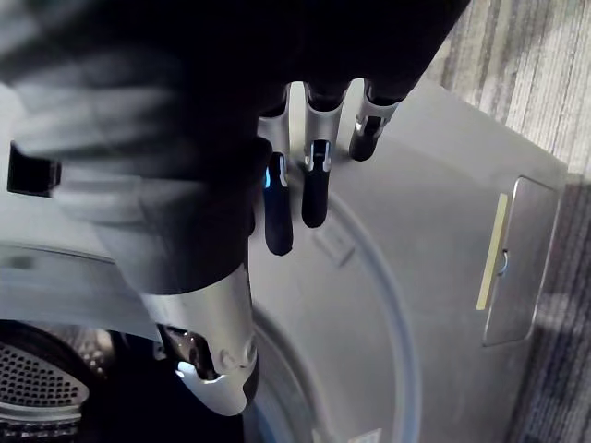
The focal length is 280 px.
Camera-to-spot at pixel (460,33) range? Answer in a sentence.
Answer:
The camera sees the spot at pixel (460,33) at a depth of 41.4 cm.
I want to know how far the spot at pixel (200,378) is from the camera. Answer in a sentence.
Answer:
The photo places the spot at pixel (200,378) at a depth of 6.8 cm.
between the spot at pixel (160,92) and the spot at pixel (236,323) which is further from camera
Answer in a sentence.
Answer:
From the camera's viewpoint, the farther of the spot at pixel (160,92) and the spot at pixel (236,323) is the spot at pixel (236,323).
